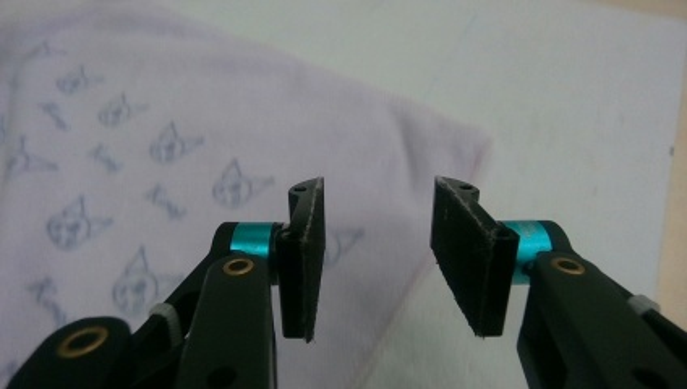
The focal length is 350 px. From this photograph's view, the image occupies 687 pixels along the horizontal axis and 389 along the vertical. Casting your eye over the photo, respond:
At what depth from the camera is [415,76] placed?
215 mm

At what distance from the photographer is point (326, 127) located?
197mm

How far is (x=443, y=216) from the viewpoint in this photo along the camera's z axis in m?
0.098

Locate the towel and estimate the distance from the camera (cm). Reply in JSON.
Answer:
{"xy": [201, 146], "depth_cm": 19.5}

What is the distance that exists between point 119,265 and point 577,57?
0.912 ft

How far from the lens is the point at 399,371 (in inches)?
4.98

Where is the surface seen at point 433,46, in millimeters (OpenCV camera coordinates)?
(59, -97, 231)

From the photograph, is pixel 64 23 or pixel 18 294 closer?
pixel 18 294

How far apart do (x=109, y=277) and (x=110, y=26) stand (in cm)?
22.2

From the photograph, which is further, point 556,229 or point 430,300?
point 430,300

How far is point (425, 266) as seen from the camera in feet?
0.486

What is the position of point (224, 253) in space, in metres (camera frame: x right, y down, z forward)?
(-0.026, 0.013, 0.076)

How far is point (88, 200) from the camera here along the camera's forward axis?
180 millimetres

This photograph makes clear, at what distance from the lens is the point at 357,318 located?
0.138 m

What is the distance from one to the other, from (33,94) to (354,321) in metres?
0.260

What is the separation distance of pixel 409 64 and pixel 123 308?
0.661 feet

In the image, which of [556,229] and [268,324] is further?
[556,229]

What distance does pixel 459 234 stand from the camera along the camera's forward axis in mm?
87
